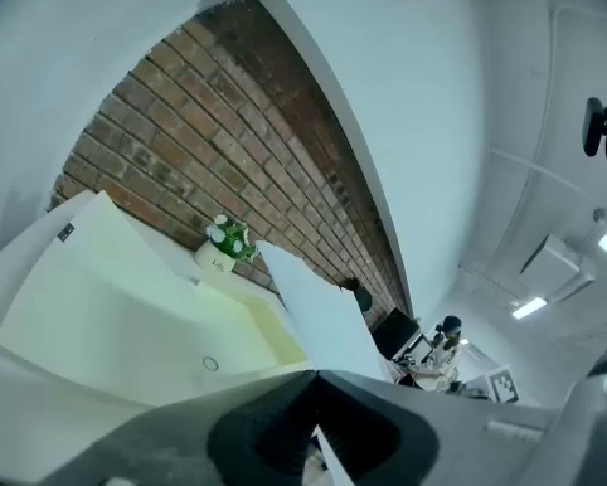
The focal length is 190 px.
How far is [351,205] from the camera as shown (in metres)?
0.920

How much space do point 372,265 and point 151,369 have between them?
4.272ft

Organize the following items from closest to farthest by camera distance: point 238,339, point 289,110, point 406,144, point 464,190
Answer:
point 238,339
point 289,110
point 406,144
point 464,190

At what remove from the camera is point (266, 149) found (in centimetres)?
59.5

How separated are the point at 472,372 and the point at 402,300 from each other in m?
3.197

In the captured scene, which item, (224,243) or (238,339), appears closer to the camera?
(238,339)

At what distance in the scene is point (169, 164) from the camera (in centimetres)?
45.8

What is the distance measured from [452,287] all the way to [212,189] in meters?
5.031

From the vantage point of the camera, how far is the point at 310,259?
0.927 meters

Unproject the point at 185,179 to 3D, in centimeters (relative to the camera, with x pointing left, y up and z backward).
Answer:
(33.7, 19.2, -50.0)

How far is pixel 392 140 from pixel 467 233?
2.508 metres

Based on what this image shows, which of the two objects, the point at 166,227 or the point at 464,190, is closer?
the point at 166,227

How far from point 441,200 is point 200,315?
150.8 centimetres

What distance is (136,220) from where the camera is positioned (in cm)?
44.9

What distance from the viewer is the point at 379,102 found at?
55.6cm

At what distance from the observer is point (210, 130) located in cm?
48.3

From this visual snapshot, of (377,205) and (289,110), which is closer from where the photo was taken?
(289,110)

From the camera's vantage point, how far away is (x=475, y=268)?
276.8cm

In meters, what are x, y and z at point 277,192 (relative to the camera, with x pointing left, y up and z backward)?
(0.093, 0.185, -0.684)

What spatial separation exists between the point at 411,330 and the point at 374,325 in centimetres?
43.8

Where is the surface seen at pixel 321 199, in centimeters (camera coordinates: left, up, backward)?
(-7.6, 18.5, -80.5)

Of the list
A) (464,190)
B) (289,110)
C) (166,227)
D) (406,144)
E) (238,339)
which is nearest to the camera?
(238,339)

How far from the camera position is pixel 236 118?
506 millimetres
